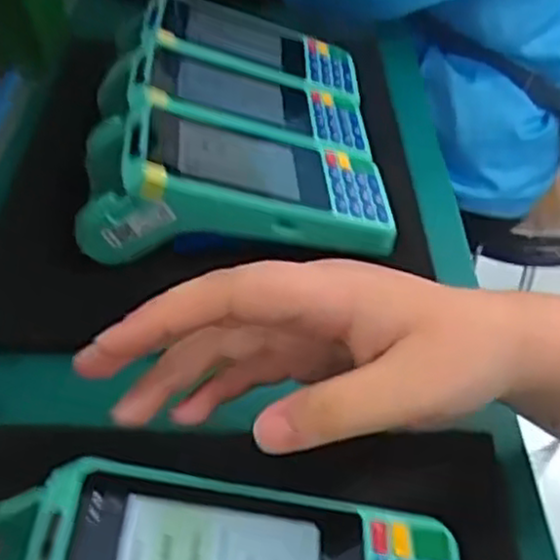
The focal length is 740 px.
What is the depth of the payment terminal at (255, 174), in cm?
41.2
